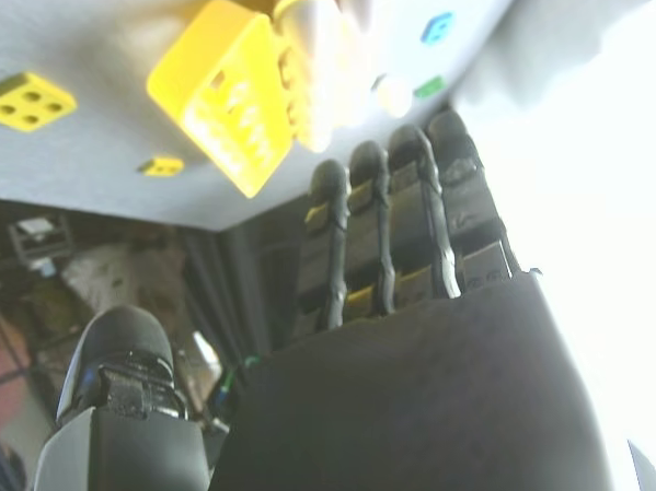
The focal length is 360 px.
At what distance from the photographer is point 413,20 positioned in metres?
0.344

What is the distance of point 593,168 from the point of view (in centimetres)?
46.4

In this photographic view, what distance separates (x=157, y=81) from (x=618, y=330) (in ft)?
2.163

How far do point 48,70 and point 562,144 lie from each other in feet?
1.809

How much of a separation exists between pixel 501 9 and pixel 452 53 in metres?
0.068

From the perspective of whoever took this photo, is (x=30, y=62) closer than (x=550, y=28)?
Yes

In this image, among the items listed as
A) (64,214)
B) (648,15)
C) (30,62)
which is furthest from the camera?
(64,214)

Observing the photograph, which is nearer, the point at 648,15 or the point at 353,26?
the point at 353,26

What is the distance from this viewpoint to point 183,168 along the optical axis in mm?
439

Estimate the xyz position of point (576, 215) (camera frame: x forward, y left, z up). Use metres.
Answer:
(0.511, -0.365, 0.044)

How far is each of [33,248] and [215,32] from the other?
1024mm

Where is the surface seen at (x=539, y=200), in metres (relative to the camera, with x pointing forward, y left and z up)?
(0.557, -0.335, 0.071)

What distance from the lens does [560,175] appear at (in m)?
0.508

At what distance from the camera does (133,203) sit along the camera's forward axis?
47.0 centimetres

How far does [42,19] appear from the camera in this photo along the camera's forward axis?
19.0cm

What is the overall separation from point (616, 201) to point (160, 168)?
1.867 feet

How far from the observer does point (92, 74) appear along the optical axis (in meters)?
0.242

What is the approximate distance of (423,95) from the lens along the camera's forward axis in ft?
1.814

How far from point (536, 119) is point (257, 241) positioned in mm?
642

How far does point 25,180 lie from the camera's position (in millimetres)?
318

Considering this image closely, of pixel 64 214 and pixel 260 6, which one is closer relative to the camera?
pixel 260 6

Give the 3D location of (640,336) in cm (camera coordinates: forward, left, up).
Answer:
(49.8, -46.3, -13.5)

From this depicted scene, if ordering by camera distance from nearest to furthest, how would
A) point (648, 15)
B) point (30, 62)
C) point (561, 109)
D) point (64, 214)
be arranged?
point (30, 62) → point (648, 15) → point (561, 109) → point (64, 214)
